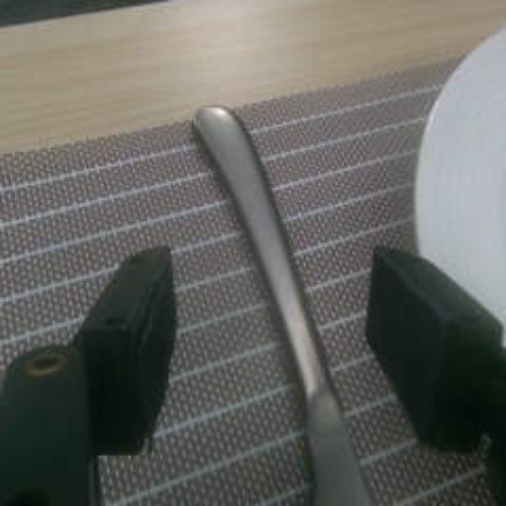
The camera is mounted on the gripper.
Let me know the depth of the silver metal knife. 4.7 inches.
